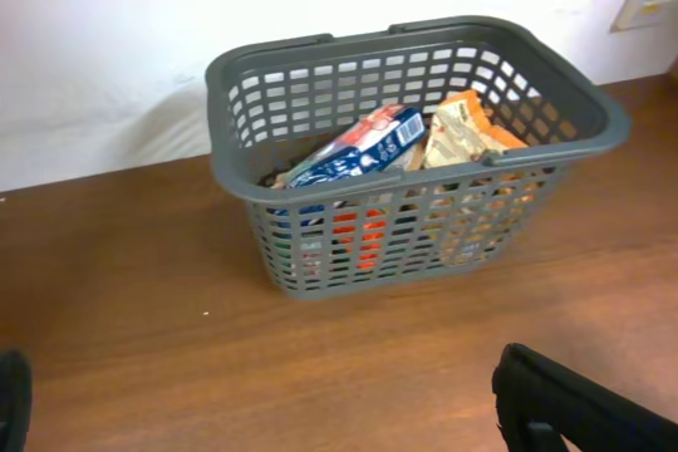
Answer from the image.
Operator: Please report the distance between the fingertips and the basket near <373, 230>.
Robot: From the fingertips, the distance to the basket near <373, 230> comes to 377 millimetres.
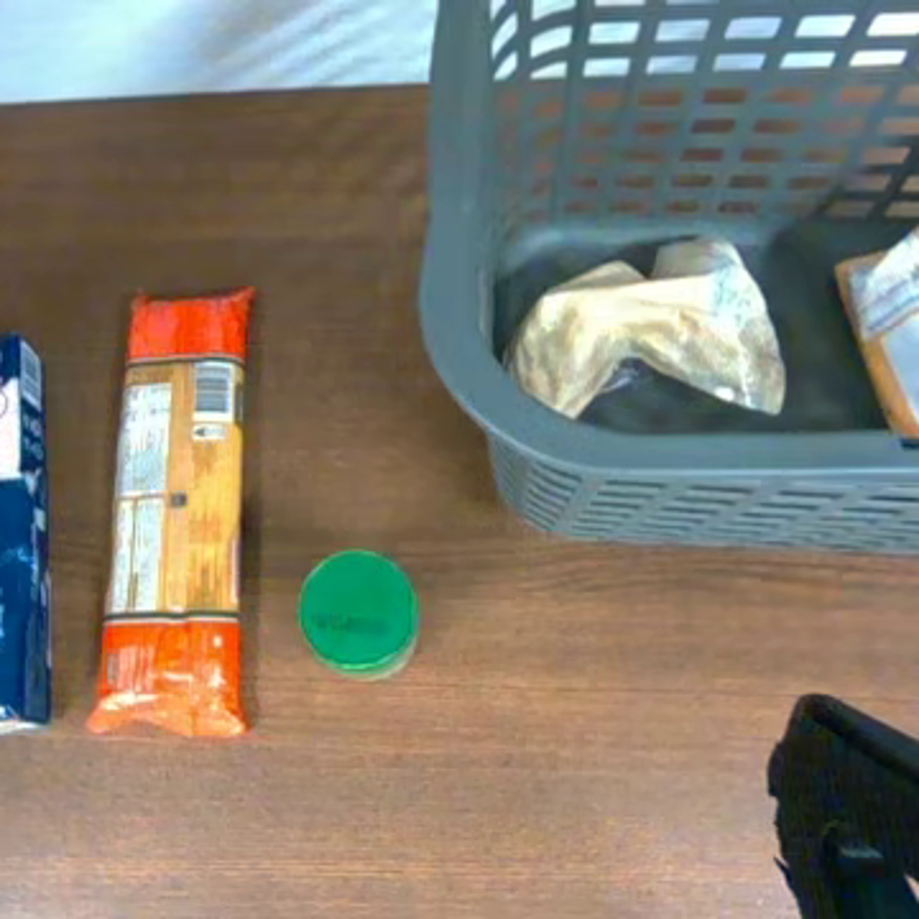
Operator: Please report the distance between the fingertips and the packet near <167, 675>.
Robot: From the fingertips, the distance to the packet near <167, 675> comes to 438 millimetres.
